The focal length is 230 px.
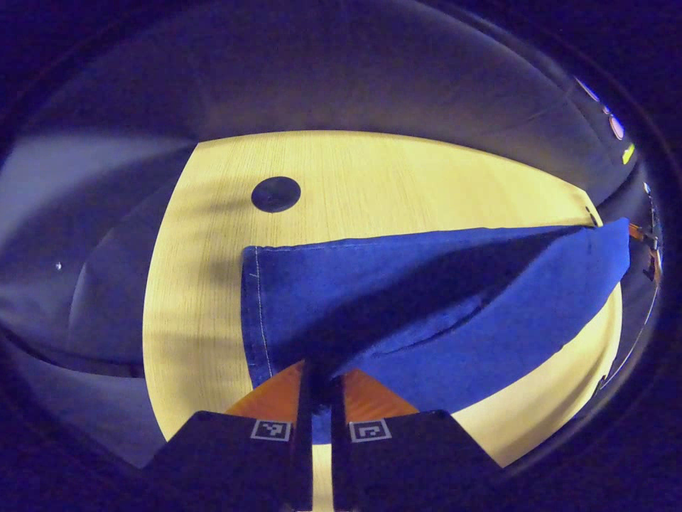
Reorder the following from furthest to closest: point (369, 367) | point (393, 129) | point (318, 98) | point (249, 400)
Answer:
point (393, 129) > point (318, 98) > point (369, 367) > point (249, 400)

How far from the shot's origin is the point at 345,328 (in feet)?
0.501

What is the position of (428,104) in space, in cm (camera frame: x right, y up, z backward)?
(10.3, 19.5, -19.0)

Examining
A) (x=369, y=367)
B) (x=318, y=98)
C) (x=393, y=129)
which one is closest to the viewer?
(x=369, y=367)

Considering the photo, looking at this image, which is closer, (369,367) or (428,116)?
(369,367)

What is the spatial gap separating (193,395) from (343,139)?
1.092 feet

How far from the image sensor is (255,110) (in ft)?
0.602

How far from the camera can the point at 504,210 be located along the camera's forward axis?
0.765 ft

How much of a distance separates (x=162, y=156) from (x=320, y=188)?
0.227 m

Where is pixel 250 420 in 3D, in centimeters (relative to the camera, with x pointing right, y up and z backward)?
(-3.2, -6.9, -5.8)

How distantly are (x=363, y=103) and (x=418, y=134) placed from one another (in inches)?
3.98

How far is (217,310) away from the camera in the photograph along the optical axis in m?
0.151

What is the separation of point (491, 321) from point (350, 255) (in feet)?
0.479

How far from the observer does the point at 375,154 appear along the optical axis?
0.236m

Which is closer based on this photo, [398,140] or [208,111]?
[208,111]

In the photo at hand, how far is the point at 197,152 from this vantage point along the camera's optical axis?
0.218 meters

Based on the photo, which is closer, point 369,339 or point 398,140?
point 369,339

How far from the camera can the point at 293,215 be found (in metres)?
0.191

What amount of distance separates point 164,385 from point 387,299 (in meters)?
0.205

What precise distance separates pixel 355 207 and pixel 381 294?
0.298 ft

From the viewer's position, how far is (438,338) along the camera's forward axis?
0.155 meters

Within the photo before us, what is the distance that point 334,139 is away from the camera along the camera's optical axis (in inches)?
9.48

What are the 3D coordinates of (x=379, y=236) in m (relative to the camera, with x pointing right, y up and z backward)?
(0.032, 0.019, -0.190)
